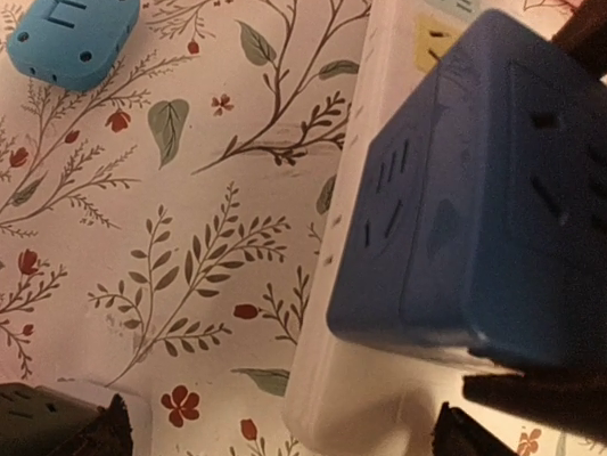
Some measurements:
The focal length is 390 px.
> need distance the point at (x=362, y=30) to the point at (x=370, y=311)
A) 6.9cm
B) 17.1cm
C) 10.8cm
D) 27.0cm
B) 17.1cm
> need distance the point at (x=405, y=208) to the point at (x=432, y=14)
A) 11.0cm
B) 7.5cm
A) 11.0cm
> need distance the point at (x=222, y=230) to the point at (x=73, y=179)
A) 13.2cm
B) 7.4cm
B) 7.4cm
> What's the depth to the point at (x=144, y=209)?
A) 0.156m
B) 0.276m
A) 0.156m
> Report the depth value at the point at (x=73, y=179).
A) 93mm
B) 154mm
B) 154mm
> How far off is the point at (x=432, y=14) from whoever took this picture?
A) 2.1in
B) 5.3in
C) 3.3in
B) 5.3in
